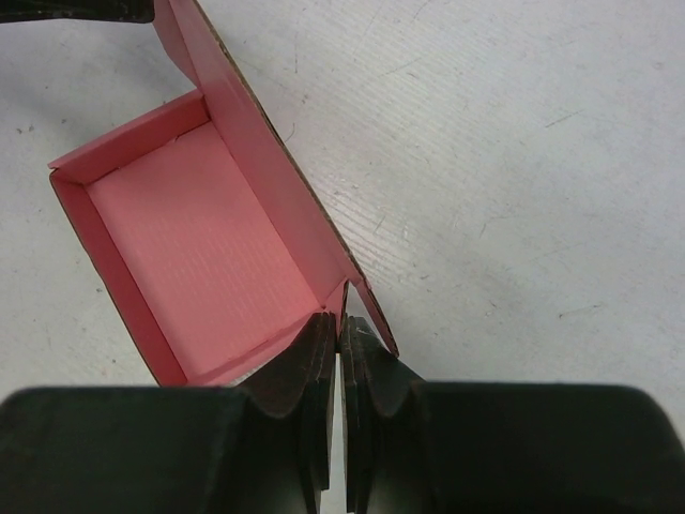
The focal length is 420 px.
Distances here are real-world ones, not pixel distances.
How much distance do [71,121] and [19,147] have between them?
3.3 cm

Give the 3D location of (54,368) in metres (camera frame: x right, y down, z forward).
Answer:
(-0.152, 0.060, 0.222)

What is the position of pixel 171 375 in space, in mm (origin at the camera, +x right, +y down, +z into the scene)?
(-84, 60, 209)

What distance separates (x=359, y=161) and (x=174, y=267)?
0.364 feet

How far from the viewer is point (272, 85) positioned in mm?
230

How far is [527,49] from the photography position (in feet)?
0.734

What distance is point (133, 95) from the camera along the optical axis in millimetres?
234

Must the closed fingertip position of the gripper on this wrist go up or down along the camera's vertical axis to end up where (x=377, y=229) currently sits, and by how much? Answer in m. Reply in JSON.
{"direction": "up", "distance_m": 0.032}

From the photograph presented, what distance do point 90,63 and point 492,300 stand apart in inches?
10.12

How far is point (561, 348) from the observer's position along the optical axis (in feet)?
0.684

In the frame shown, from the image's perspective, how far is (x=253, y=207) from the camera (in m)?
0.219

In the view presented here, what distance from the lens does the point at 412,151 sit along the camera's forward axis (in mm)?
222

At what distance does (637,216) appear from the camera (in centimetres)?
21.2

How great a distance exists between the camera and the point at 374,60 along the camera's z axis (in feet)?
0.748

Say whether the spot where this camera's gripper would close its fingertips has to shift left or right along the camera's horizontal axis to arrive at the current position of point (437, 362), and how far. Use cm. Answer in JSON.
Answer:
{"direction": "right", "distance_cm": 5.2}

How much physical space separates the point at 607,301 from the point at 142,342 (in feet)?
0.764

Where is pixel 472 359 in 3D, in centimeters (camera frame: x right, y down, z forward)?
(6.6, 5.2, 21.0)

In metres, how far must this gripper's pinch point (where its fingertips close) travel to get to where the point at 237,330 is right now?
0.084

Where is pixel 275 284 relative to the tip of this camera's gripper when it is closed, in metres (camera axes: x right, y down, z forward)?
(-0.030, -0.004, 0.067)

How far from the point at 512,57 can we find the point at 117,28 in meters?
0.221

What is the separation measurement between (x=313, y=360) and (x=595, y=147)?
200 mm

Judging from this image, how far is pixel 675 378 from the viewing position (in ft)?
0.670
